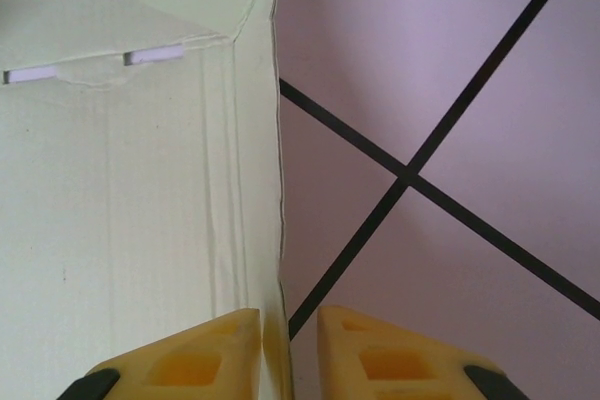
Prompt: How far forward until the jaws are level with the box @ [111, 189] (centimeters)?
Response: 4.4

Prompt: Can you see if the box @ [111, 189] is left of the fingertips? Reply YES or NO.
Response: YES

